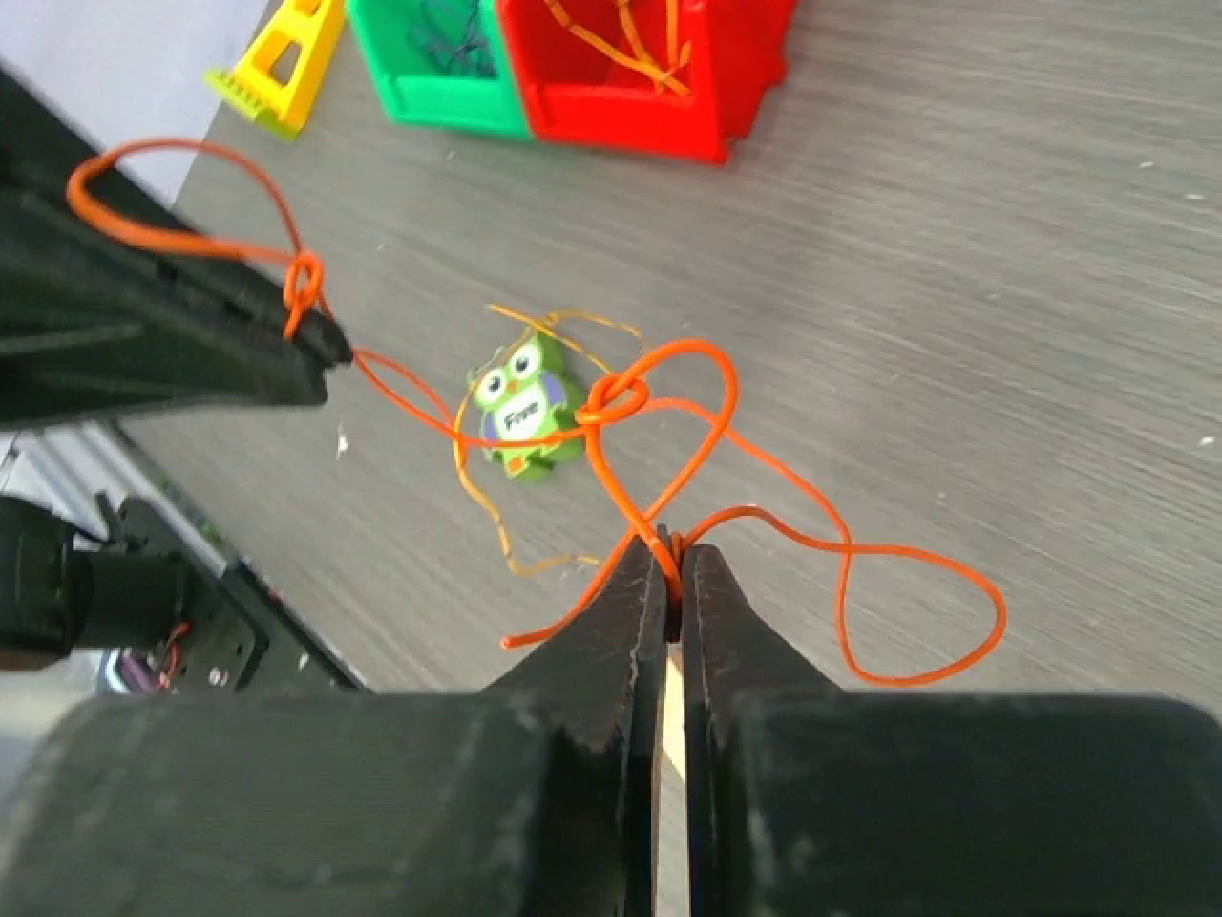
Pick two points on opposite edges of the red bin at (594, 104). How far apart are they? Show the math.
Physical size ≈ 12.8 cm
Opposite edges: (518, 82), (779, 82)
Apparent size = 779 − 518 = 261 px
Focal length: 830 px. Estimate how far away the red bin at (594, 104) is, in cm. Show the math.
Distance from the camera = focal length × physical size / apparent size = 830 × 12.8 / 261 = 40.7 cm
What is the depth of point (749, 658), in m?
0.089
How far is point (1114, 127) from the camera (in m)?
0.316
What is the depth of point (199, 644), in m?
0.515
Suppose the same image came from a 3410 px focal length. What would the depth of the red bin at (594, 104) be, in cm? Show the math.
Distance from the camera = focal length × physical size / apparent size = 3410 × 12.8 / 261 = 167.2 cm
